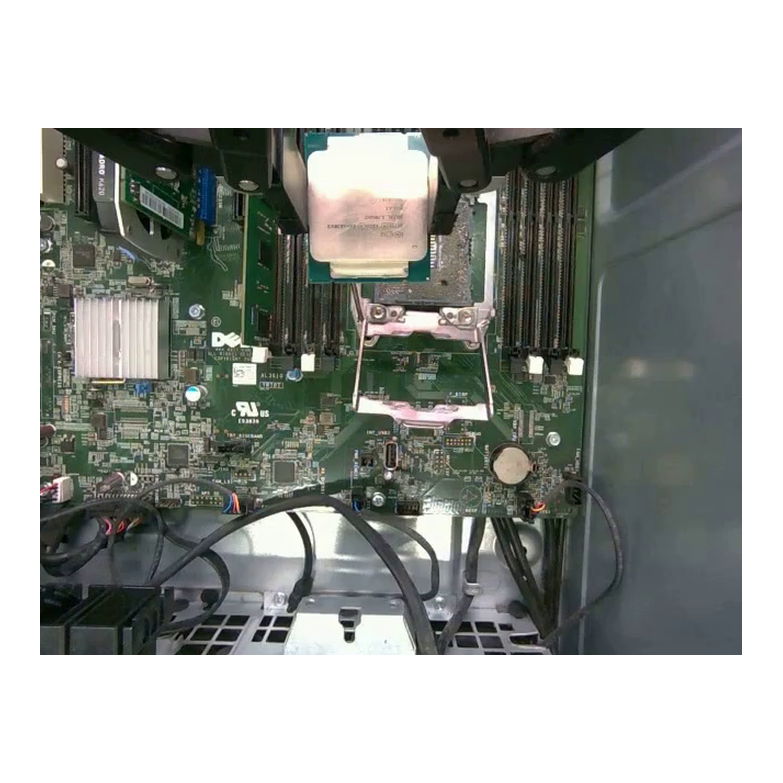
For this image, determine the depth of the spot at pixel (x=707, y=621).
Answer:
The spot at pixel (x=707, y=621) sits about 5.6 in away.
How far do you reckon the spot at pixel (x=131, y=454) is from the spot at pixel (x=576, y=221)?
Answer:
Best guess: 10.6 in.
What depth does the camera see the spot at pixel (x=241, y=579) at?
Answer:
10.0 in or so.
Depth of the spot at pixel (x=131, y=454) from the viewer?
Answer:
Looks like 9.3 in.
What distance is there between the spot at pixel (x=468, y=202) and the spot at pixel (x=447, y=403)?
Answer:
Estimated: 4.2 in.
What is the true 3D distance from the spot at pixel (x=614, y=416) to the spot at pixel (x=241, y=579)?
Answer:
Roughly 8.8 in.
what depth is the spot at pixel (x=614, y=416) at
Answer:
It's 8.3 in away.
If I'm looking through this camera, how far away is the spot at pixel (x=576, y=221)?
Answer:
Close to 9.0 in.
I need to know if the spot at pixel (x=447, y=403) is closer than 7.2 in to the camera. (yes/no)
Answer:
no
